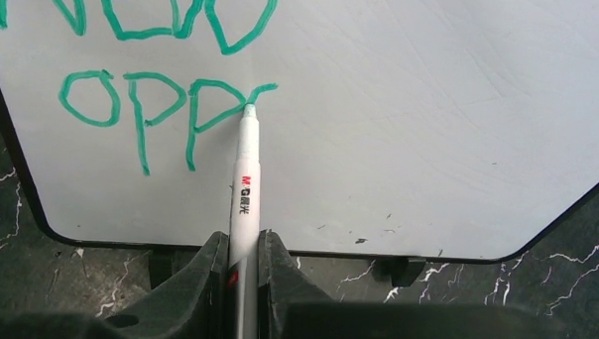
- Tell me the distance between the camera and the spot at (360, 72).
- Roughly 17.0 cm
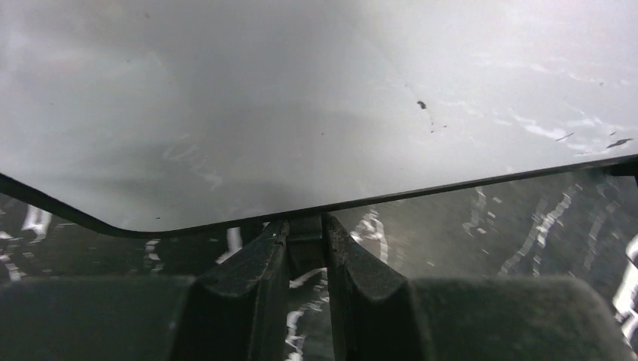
- Tell me the distance between the camera and the spot at (624, 211).
- Roughly 16.4 cm
